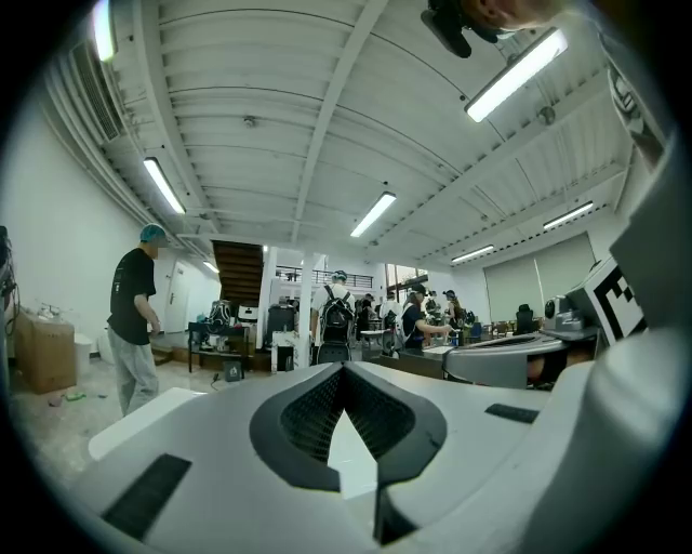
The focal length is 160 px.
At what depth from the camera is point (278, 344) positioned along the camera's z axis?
2432mm

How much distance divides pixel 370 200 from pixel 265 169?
5.110 feet

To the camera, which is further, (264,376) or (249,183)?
(264,376)

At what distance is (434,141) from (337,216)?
189.2 cm

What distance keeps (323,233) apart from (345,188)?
1.37m

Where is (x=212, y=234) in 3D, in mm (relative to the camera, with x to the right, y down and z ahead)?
(-2782, -888, 2795)

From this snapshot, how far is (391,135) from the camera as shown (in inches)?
52.51

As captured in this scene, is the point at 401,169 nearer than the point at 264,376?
Yes

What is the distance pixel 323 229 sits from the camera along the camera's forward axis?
128.44 inches

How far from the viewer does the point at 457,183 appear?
1.77 metres

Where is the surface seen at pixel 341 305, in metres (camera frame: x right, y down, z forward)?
(-0.046, 0.284, 1.581)

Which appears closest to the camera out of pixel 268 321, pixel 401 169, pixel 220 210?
pixel 401 169

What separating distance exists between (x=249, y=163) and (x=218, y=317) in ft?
7.64

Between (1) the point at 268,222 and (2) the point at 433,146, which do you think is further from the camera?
(1) the point at 268,222

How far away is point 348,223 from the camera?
3021 millimetres

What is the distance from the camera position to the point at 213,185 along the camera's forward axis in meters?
1.83

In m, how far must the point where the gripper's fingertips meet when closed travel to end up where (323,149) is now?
2.06

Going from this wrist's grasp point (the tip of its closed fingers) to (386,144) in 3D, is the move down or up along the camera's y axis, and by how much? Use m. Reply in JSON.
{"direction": "up", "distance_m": 1.477}

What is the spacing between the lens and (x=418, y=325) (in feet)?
5.18

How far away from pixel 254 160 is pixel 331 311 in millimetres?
1992

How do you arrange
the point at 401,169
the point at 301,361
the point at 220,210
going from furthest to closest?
the point at 301,361
the point at 220,210
the point at 401,169

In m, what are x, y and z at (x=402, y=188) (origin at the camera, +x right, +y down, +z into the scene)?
(0.812, -1.256, 2.094)

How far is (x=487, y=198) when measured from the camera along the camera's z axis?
200.7 centimetres

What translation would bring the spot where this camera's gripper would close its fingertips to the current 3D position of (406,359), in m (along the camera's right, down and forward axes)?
(0.537, 0.700, 1.225)

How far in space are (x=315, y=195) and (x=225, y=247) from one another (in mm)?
2722

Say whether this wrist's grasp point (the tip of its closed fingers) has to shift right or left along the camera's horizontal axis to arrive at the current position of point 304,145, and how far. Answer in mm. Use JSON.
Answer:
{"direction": "left", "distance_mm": 458}

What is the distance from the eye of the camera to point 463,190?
5.705 feet
